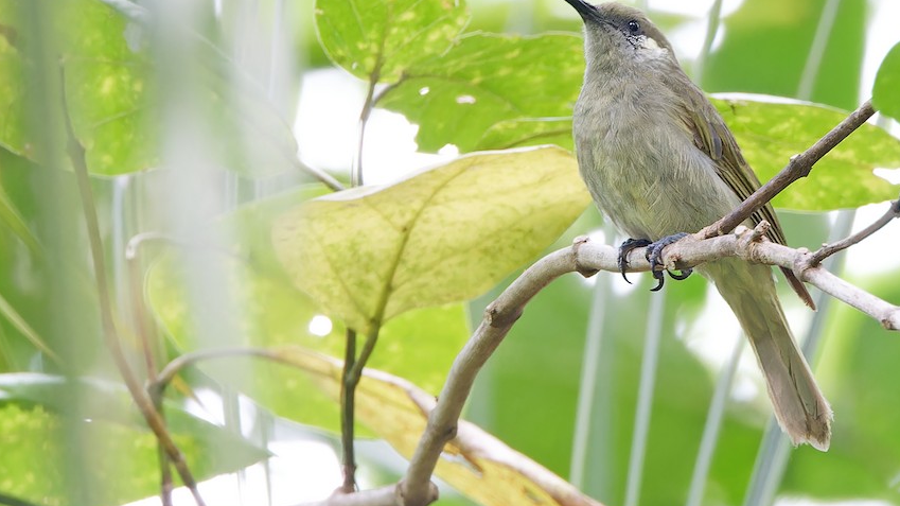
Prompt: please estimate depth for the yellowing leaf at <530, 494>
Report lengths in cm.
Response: Maybe 49.6 cm.

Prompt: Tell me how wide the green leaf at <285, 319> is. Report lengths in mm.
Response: I'd estimate 67 mm.

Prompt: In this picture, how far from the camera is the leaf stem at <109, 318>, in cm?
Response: Its depth is about 43.2 cm.

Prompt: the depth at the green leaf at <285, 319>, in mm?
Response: 535 mm, roughly.

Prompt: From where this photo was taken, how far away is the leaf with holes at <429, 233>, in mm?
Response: It's 477 mm away.

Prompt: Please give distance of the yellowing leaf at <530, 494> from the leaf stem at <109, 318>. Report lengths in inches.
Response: Around 5.2 in, point to point.

